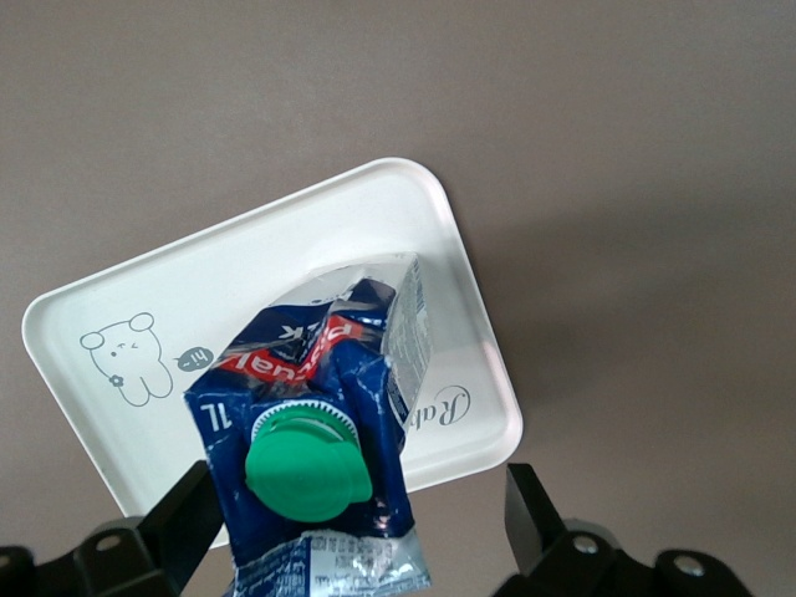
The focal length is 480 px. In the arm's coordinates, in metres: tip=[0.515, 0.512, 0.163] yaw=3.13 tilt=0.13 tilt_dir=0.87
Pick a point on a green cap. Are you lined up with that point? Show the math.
Green cap: at (305, 465)
Spot straight below the gripper: (369, 475)
Gap right in the picture ≈ -0.012 m
Gap up in the picture ≈ 0.024 m
Picture right, in the arm's axes = (cos(yaw), sin(yaw)) = (cos(3.13), sin(3.13)) = (-1.000, 0.012)
Picture up, in the arm's axes = (-sin(yaw), cos(yaw)) = (-0.012, -1.000)
Move = gap right × picture right + gap up × picture up = -0.012 × (-1.000, 0.012) + 0.024 × (-0.012, -1.000) = (0.012, -0.024) m
Goal = tip + move = (0.515, 0.512) + (0.012, -0.024) = (0.527, 0.488) m
Distance to move = √(0.012² + (-0.024)²) = 0.027 m
Lined up (within 0.02 m)? 0.027 ≥ 0.02, so no
